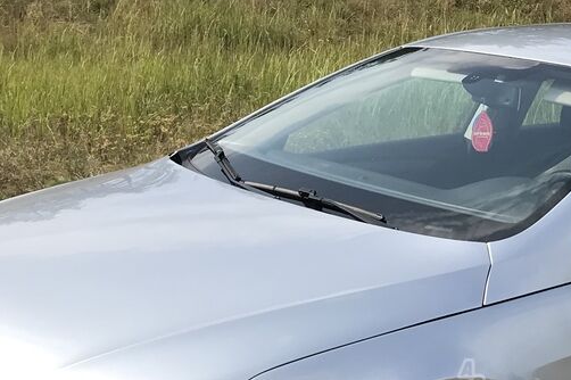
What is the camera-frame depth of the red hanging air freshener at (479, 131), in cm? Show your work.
Edge pixels: (488, 105), (473, 151)
Physical span across the line of sight ≈ 14.6 cm
Span in the image = √((488 − 473)² + (151 − 105)²) = 48 px
Focal length ≈ 1370 px
Depth = focal length × physical span ÷ span in the image = 1370 × 14.6 ÷ 48 = 416.7 cm
